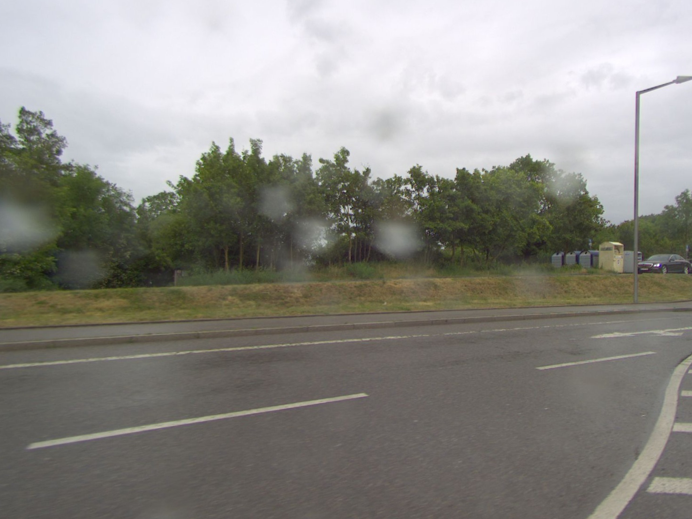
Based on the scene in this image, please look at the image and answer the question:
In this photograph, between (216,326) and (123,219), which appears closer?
(216,326)

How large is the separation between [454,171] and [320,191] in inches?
322

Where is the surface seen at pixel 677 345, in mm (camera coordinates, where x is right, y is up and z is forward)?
(6052, -1508, 8065)

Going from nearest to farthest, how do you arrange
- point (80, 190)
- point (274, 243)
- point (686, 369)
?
point (686, 369), point (274, 243), point (80, 190)

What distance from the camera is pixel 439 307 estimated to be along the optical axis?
42.9 feet

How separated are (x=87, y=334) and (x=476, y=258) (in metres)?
23.9

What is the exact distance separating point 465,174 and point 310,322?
1860cm

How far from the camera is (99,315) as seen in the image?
972cm

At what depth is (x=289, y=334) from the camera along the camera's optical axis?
9.04 metres

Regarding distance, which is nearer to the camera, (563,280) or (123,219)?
(563,280)

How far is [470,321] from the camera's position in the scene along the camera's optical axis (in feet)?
36.3

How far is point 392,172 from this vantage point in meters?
25.9

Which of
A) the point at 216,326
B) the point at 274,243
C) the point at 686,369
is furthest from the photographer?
the point at 274,243

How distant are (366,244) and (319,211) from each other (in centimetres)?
583

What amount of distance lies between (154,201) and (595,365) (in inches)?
1544

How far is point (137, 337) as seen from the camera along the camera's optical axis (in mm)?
8272

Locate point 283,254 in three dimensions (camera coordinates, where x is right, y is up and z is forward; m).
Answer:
(-3.21, 0.26, 24.08)

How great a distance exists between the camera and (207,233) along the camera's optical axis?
21.3 meters

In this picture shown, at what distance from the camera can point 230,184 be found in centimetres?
1976

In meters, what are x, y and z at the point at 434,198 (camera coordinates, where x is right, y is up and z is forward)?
(4.81, 3.20, 24.73)

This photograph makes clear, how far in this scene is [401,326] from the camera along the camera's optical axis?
33.2 feet

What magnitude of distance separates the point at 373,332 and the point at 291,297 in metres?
4.17

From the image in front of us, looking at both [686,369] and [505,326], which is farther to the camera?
[505,326]
